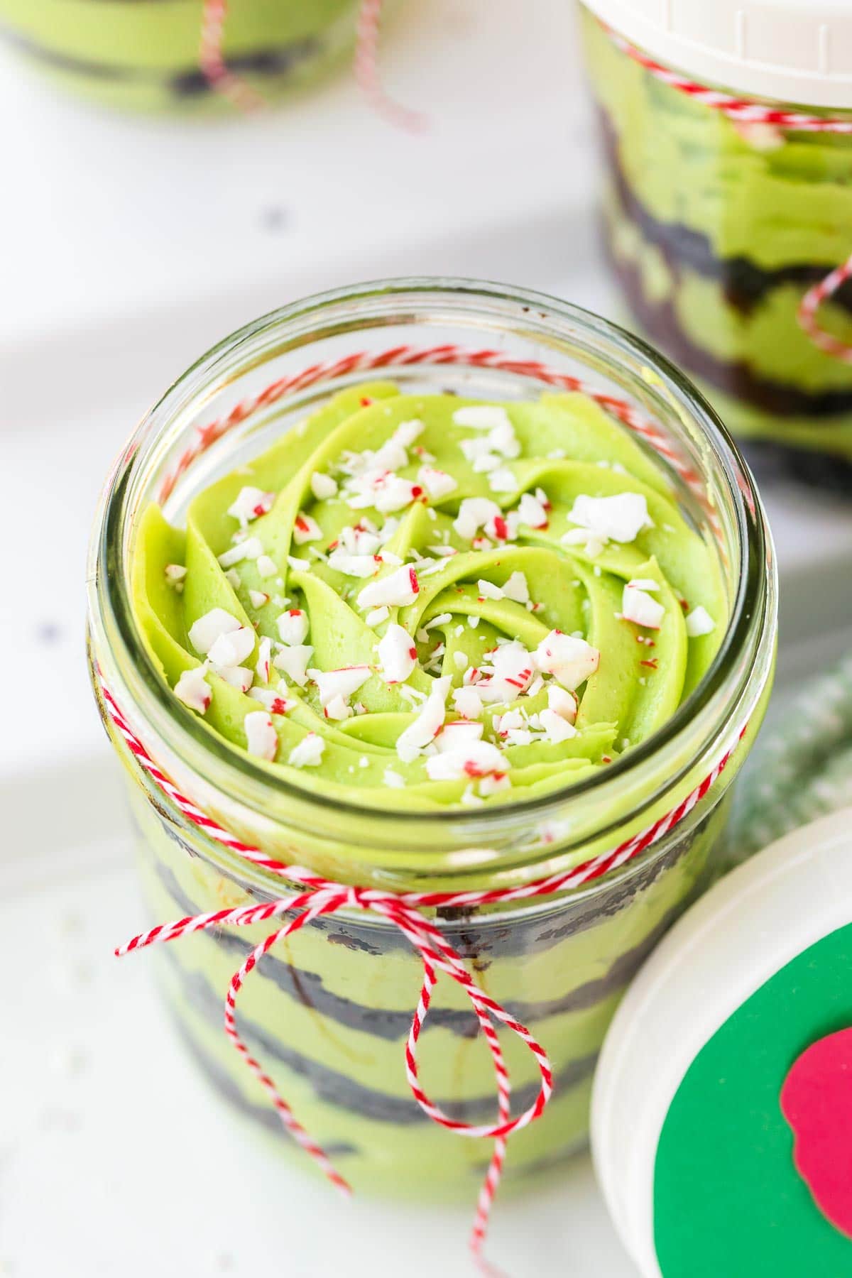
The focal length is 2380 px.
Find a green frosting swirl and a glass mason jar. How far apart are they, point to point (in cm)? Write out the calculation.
Green frosting swirl: pixel (433, 597), depth: about 29.0 cm
Glass mason jar: pixel (363, 958), depth: about 27.6 cm
Gap in the image plane: about 4.3 cm
Depth gap = 29.0 - 27.6 = 1.4 cm
Distance = sqrt(gap in the image plane^2 + depth gap^2) = sqrt(4.3^2 + 1.4^2) = 4.5 cm
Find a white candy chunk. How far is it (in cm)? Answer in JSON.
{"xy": [612, 515], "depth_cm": 29.8}
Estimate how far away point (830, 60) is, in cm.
30.0
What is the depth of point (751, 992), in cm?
28.7
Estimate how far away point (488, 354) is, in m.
0.32
